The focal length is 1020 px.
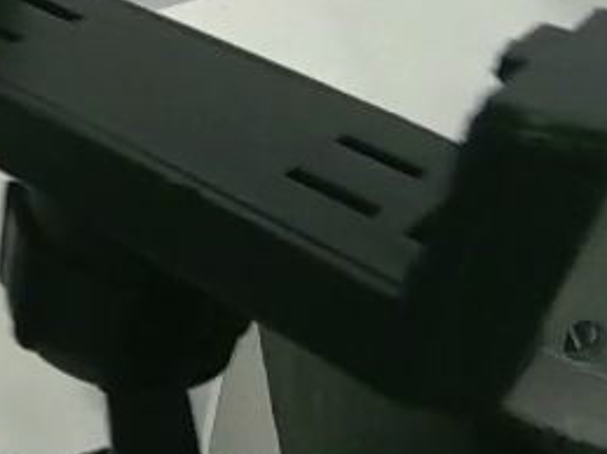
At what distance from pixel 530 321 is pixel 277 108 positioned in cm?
3.2

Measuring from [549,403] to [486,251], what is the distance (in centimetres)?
1.7

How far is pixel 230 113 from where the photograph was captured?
9.4 centimetres

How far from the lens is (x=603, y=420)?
82mm

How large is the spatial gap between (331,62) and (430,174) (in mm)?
367

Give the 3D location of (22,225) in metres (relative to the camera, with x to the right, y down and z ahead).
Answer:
(-0.027, 0.000, 0.097)

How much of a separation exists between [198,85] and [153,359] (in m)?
0.028

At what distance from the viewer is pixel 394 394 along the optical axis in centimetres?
8.2

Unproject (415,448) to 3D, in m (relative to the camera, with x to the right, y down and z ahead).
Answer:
(0.009, 0.018, 0.094)

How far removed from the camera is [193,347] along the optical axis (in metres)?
0.105

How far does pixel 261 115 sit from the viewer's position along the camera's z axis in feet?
0.311

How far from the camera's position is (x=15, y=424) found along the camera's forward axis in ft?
1.132

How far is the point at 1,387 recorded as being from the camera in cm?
34.9

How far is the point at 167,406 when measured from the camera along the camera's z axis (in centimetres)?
10.9

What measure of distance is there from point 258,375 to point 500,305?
237 mm

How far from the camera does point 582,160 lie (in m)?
0.069

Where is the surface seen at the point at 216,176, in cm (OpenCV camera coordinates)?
(-0.7, -0.4, 8.4)

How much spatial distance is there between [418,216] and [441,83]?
1.266 ft
